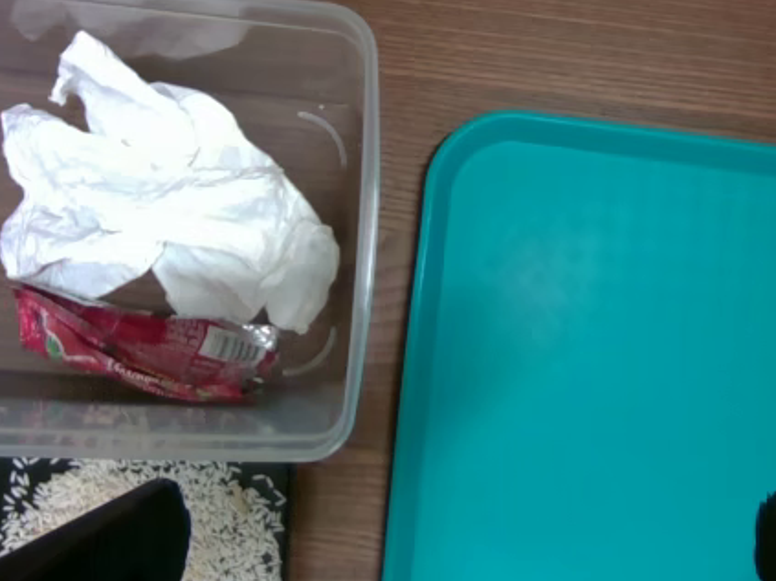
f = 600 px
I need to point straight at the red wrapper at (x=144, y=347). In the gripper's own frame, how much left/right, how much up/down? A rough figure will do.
Left by 17 centimetres; down by 8 centimetres
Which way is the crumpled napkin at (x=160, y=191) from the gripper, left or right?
Left
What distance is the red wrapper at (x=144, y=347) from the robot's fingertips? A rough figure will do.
~27 centimetres
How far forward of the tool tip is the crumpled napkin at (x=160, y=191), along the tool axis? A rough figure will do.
~22 centimetres
